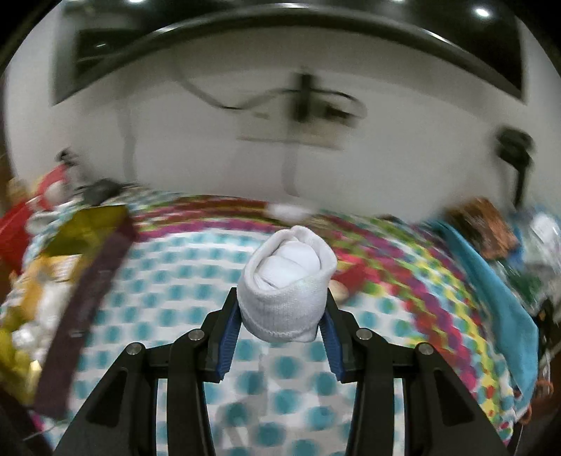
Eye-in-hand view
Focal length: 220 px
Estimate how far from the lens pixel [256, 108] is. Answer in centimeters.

29.7 cm

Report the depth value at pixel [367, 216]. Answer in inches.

14.6 in

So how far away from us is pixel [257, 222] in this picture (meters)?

0.343 m

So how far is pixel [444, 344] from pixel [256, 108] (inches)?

16.4 in

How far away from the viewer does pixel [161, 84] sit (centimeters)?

28.4 cm

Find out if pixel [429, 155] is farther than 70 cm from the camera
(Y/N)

N

